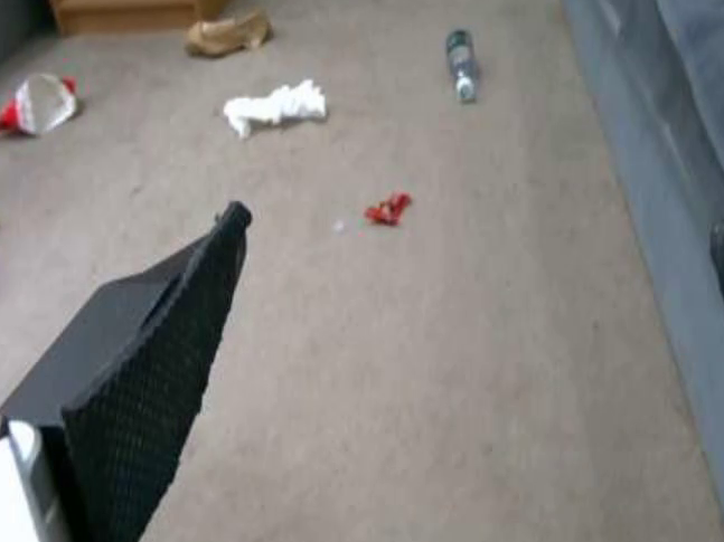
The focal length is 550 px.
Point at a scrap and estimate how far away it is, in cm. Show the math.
Location: (388, 209)
Edges: (370, 223), (411, 200)
Size in the image = √((411 − 370)² + (223 − 200)²) = 47 px
Real size ≈ 7.1 cm
Depth = focal length × real size ÷ size in the image = 550 × 7.1 ÷ 47 = 83.1 cm
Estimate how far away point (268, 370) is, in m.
0.633
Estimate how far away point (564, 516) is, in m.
0.496
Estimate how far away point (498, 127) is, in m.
1.002
